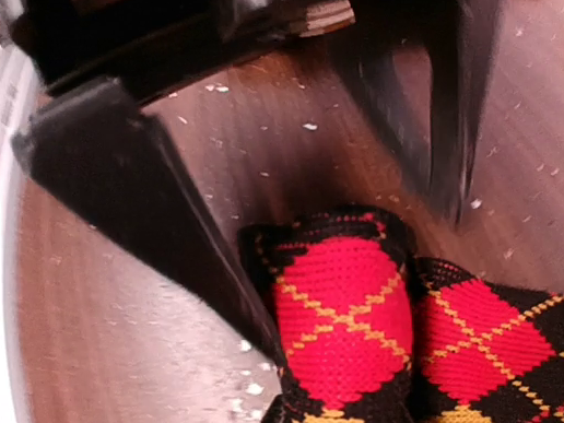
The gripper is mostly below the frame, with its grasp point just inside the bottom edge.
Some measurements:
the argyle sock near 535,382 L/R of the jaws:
right
